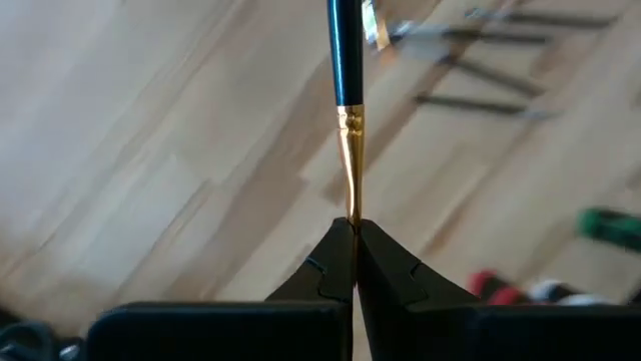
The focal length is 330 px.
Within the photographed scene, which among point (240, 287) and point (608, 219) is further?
point (608, 219)

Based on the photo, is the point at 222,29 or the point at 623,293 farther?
the point at 623,293

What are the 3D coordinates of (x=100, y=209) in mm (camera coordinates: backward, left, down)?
(-246, 170, 20)

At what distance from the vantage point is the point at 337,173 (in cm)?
27.4

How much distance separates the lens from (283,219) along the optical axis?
272 mm

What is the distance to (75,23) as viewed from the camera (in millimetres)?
225

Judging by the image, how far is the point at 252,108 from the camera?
254 millimetres

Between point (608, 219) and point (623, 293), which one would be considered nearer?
point (608, 219)

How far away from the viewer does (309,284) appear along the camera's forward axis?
64mm

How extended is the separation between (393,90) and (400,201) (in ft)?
0.31

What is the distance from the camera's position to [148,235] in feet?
0.84

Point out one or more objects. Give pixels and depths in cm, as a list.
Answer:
- thin brush [347, 60]: 8.2 cm

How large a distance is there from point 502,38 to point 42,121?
370 mm

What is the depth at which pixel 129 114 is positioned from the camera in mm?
240

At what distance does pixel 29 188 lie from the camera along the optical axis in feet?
0.77

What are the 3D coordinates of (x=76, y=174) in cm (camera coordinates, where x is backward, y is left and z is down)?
(-24.0, 18.4, -0.6)

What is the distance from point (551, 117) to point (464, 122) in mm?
90

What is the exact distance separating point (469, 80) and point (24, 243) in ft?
1.24
